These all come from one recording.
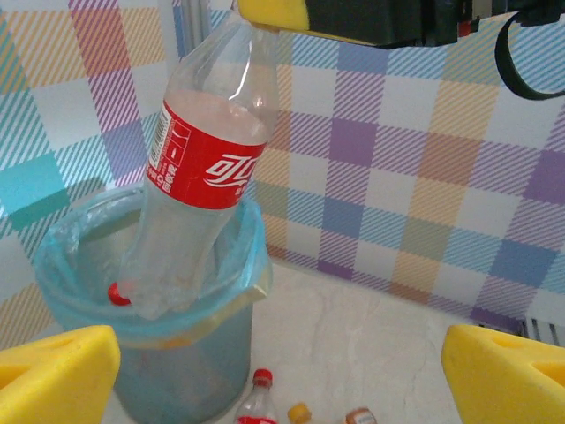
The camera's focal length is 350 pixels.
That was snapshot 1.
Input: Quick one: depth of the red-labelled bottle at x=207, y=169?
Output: approx. 181 millimetres
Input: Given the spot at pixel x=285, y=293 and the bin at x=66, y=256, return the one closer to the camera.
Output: the bin at x=66, y=256
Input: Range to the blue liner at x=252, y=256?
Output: approx. 388 millimetres
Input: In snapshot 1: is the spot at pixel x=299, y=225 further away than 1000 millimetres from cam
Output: nope
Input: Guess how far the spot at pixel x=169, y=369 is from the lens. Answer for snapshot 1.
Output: approx. 394 millimetres
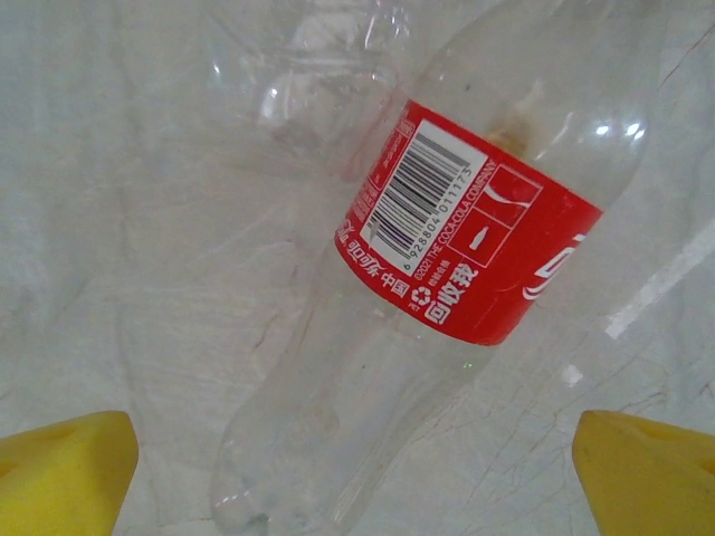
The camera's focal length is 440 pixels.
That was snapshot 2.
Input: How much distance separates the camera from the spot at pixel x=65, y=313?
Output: approx. 234 millimetres
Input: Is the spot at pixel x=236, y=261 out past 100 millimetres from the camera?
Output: yep
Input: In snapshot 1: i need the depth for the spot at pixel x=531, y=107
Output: approx. 525 millimetres
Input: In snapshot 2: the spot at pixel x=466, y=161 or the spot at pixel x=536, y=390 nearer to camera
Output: the spot at pixel x=466, y=161
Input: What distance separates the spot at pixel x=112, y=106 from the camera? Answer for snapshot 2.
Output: approx. 195 millimetres
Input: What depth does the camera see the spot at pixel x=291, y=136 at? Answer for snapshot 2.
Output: approx. 174 millimetres
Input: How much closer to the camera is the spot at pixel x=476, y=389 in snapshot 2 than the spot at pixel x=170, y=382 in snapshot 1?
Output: 236 millimetres
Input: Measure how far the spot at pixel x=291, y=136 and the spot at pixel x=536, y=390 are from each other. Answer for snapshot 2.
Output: approx. 138 millimetres
